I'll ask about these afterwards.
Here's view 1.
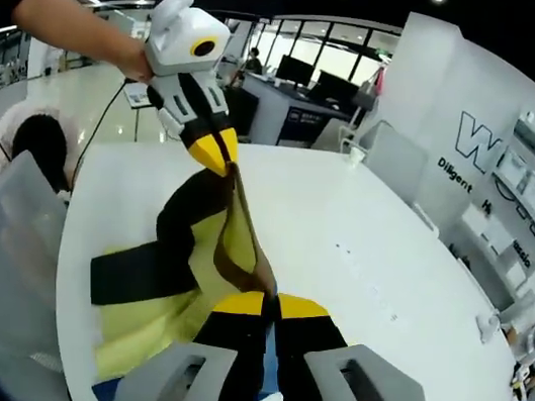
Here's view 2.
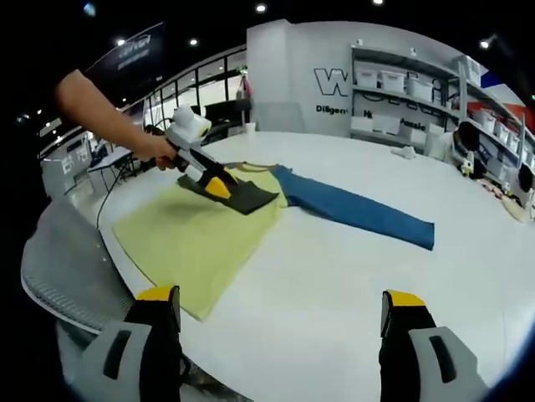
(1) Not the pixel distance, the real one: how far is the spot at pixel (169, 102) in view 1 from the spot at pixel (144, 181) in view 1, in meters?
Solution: roughly 0.331 m
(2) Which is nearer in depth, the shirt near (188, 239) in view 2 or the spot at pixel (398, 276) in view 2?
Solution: the spot at pixel (398, 276) in view 2
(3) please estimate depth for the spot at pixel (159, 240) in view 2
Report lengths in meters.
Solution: roughly 0.258 m
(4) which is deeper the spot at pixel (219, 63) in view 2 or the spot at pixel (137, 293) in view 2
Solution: the spot at pixel (219, 63) in view 2
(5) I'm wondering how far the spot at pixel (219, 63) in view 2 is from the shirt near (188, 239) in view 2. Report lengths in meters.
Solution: roughly 4.468 m
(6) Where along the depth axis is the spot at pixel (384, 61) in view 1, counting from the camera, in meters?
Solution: roughly 2.530 m
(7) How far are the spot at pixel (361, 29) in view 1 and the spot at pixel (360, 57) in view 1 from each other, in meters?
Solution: roughly 0.661 m
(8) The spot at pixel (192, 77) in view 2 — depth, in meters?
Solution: roughly 3.322 m
